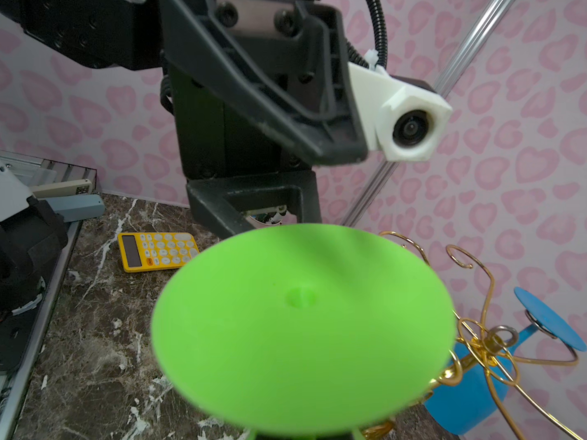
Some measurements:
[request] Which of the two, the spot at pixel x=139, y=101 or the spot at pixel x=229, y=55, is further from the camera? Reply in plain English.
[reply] Measured from the camera, the farther of the spot at pixel x=139, y=101 and the spot at pixel x=229, y=55 is the spot at pixel x=139, y=101.
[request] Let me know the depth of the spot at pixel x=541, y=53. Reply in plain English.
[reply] The scene depth at the spot at pixel x=541, y=53 is 57.0 cm.
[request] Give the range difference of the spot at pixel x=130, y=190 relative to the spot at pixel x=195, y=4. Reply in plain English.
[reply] Subtracting the depth of the spot at pixel x=195, y=4 from that of the spot at pixel x=130, y=190 gives 59.7 cm.
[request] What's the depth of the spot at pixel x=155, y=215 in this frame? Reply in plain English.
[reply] The spot at pixel x=155, y=215 sits 61.9 cm from the camera.
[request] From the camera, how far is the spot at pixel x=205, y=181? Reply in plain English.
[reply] Relative to the camera, the spot at pixel x=205, y=181 sits at a depth of 13.9 cm.
